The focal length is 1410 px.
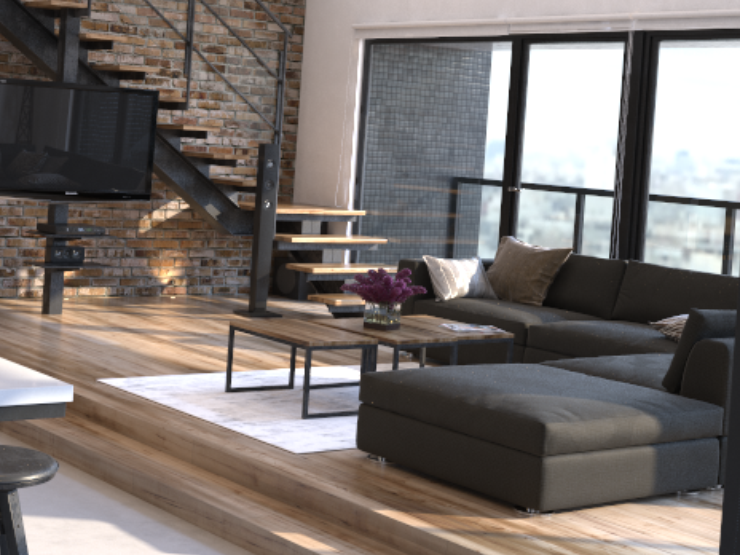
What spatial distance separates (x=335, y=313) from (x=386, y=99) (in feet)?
5.51

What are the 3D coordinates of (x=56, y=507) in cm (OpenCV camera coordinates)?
(-119, 88, 539)

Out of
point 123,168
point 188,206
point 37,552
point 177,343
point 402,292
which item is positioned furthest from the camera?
point 188,206

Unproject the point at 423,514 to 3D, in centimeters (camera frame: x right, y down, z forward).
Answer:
(18, 81, 499)

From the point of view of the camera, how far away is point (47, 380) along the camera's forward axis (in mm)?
3058

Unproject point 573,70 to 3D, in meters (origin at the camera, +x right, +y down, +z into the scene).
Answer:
(1.31, -1.34, 9.20)

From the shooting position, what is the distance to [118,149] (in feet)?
30.0

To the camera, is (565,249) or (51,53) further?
(51,53)

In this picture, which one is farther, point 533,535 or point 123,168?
point 123,168

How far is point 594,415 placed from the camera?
17.1 feet

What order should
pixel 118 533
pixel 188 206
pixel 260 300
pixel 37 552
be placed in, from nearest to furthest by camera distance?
pixel 37 552, pixel 118 533, pixel 260 300, pixel 188 206

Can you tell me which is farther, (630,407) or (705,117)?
(705,117)

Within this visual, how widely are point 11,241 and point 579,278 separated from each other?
156 inches

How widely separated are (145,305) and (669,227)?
3655mm

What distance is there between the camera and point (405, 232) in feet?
34.2

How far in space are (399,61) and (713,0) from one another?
2.78m

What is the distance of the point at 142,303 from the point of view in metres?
10.1

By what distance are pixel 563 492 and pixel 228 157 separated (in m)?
5.22

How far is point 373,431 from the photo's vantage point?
567 cm

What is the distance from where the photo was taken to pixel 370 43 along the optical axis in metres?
10.7

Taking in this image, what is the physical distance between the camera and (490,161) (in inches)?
384

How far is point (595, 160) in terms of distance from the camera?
9078 mm

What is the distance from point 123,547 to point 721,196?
469cm
